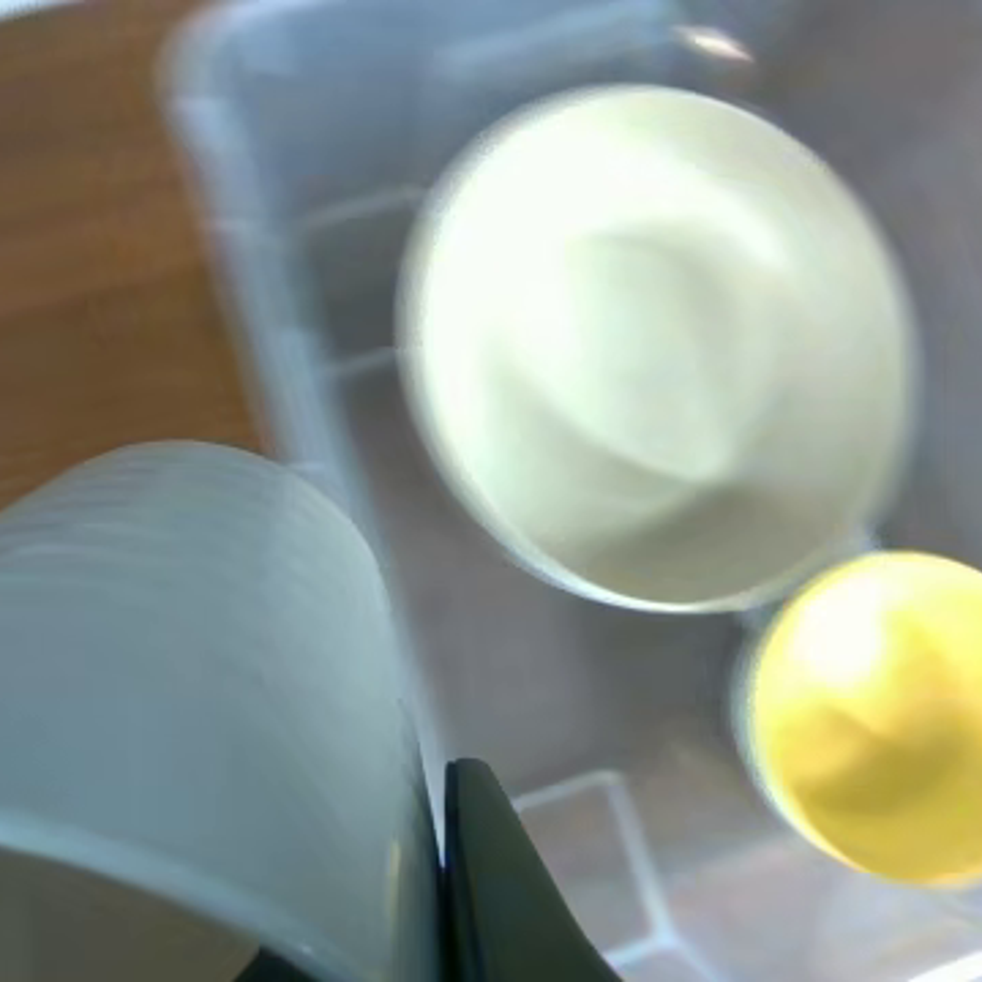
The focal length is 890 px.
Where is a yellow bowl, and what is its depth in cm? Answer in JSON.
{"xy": [909, 699], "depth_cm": 37.0}
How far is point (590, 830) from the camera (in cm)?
38.6
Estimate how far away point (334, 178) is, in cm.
38.8
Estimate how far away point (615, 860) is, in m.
0.38
